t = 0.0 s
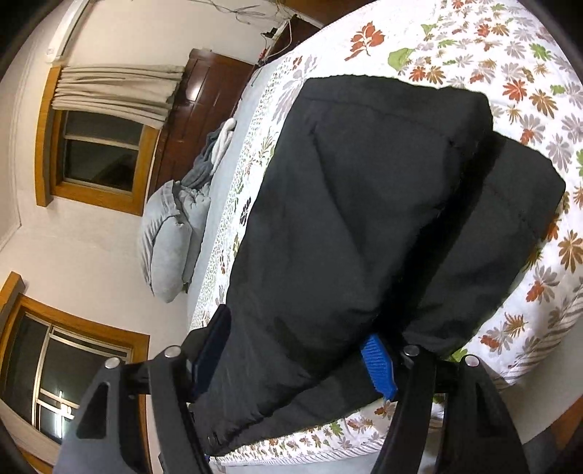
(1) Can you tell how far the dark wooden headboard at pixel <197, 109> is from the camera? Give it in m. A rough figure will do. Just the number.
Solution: 1.5
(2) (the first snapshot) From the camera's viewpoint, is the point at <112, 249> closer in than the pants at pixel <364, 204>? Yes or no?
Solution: no
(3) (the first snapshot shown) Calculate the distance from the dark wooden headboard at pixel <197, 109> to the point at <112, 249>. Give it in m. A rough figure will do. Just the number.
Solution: 1.9
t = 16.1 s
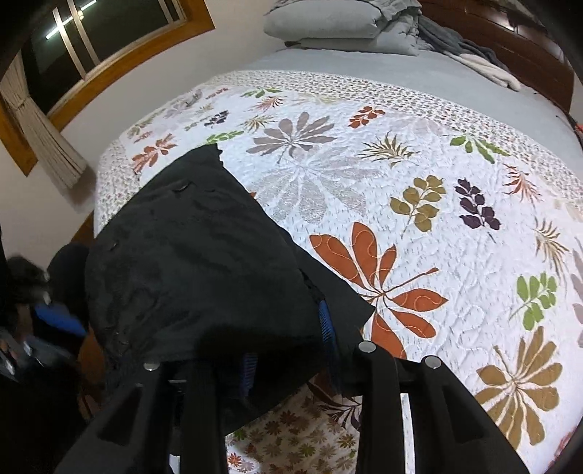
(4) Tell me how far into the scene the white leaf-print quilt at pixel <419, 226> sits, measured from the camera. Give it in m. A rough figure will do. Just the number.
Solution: 0.2
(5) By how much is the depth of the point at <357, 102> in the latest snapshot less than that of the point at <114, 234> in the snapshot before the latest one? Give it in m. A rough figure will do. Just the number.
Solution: 1.6
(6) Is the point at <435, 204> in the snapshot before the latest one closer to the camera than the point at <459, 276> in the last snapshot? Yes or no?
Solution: yes
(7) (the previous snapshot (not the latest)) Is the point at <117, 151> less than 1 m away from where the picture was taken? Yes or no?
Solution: no
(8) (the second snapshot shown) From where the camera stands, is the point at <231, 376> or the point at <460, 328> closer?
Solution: point at <231, 376>
